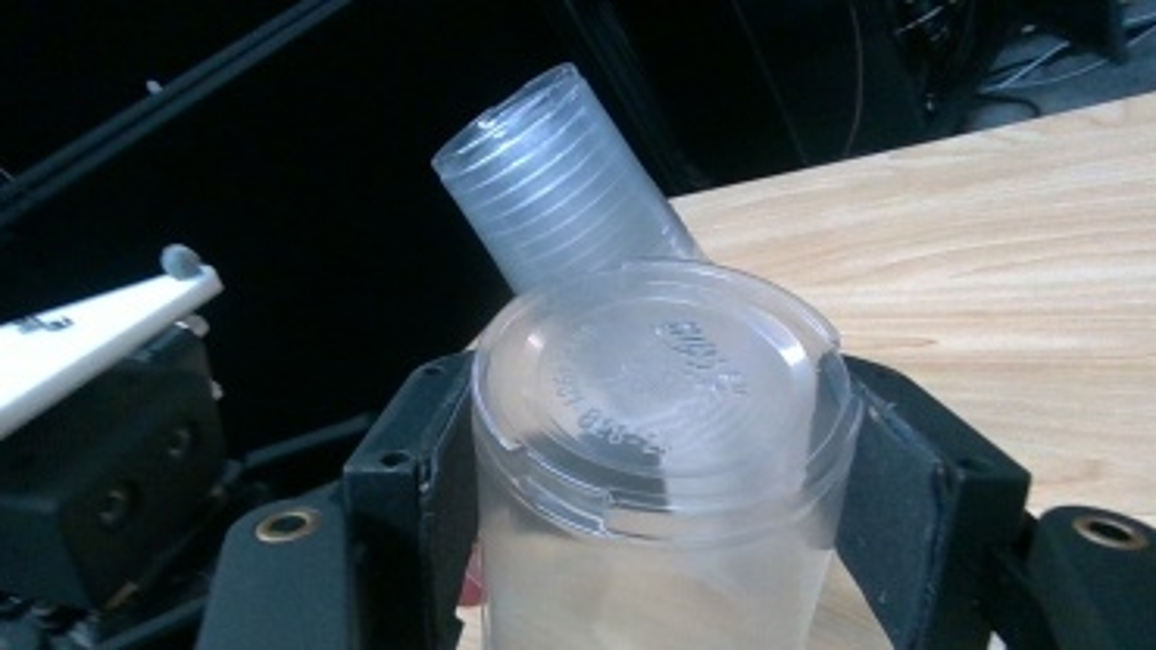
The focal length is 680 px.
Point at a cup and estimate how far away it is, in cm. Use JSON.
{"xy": [670, 407], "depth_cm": 10.2}
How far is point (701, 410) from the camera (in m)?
0.100
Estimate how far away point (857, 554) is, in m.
0.097
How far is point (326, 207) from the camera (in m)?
1.031
